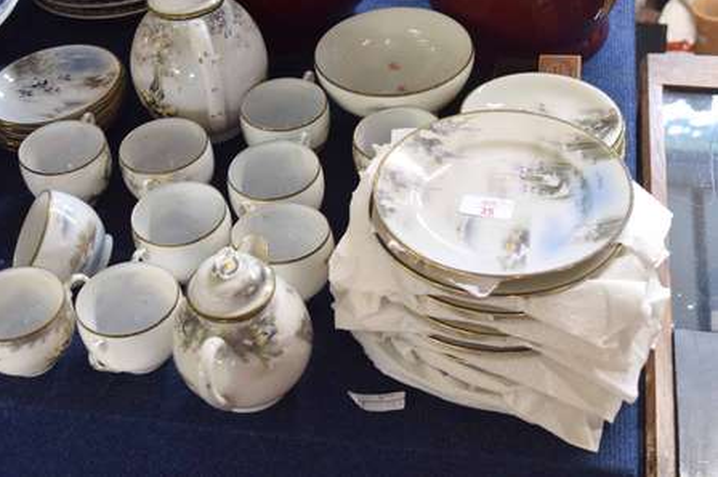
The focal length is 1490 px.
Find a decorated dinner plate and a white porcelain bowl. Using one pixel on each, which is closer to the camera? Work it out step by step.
Decorated dinner plate: pixel (499, 197), depth ≈ 111.8 cm
White porcelain bowl: pixel (395, 60), depth ≈ 138.1 cm
Depths: 111.8 < 138.1
Answer: decorated dinner plate
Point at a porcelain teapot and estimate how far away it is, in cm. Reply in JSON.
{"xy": [196, 50], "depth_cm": 125.8}
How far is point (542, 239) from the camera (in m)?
1.08
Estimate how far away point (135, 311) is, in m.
1.16
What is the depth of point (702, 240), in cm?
133.0
